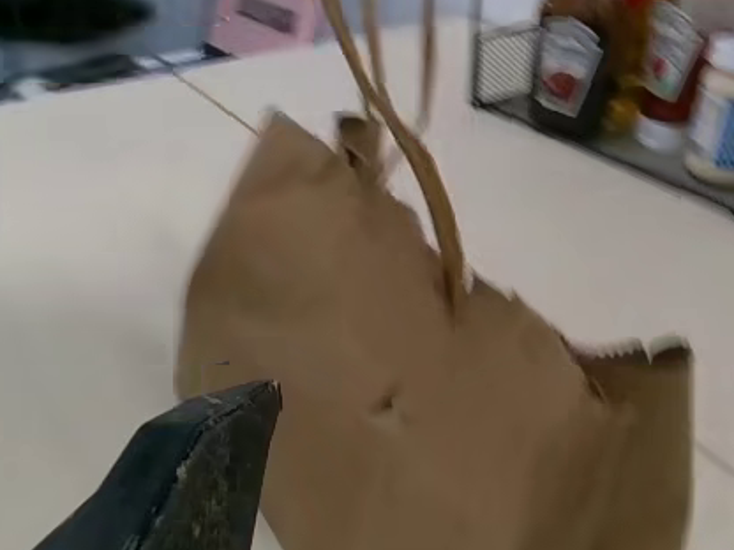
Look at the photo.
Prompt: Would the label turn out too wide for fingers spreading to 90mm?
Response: No.

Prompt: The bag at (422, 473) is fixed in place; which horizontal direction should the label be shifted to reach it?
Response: Left.

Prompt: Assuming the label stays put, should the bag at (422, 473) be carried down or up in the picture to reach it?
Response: Up.

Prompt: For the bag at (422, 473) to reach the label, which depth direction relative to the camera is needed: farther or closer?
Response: Farther.

